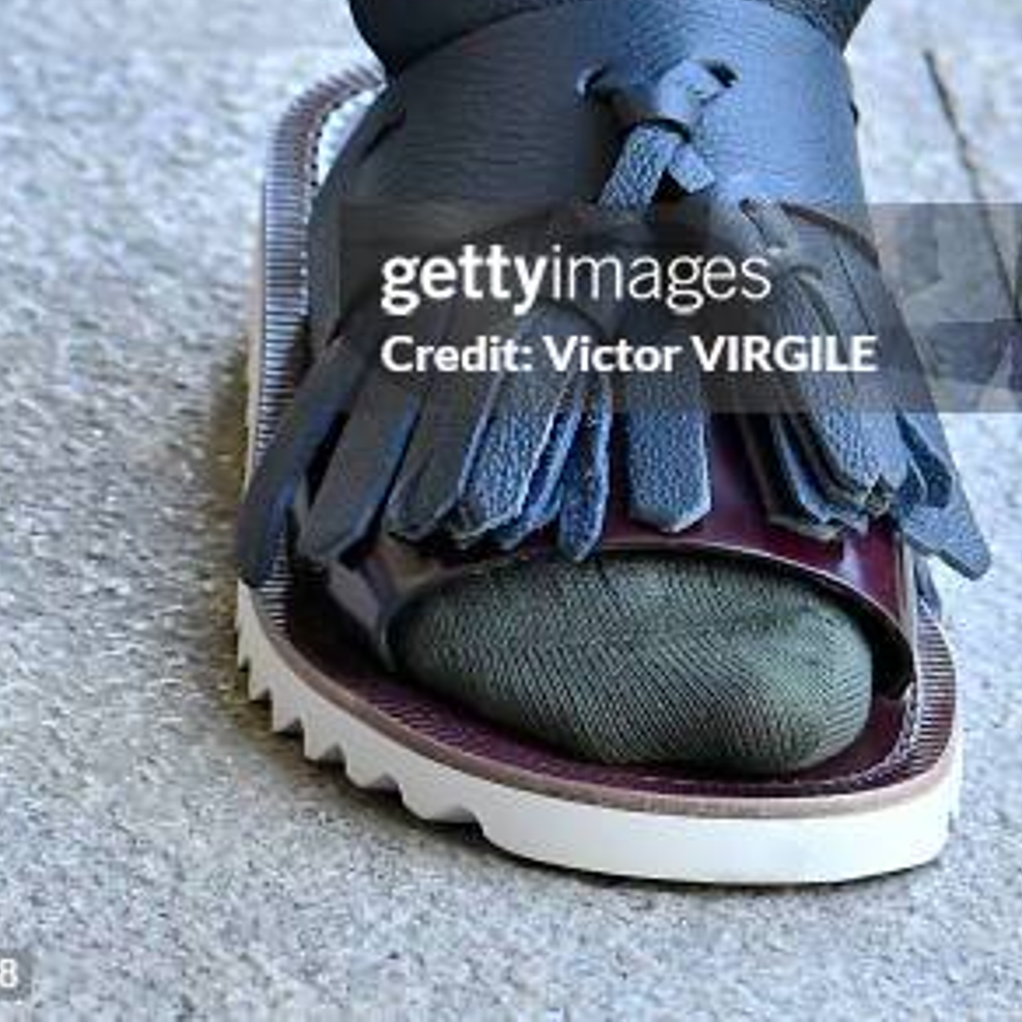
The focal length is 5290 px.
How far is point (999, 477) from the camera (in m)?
1.061
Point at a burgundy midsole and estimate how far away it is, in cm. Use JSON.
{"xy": [551, 771], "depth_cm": 91.7}
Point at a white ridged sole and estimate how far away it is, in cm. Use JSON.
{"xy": [544, 803], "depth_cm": 91.5}
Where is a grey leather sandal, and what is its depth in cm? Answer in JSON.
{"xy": [596, 467], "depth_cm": 93.8}
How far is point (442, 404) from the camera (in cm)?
95.3
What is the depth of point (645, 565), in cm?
93.4
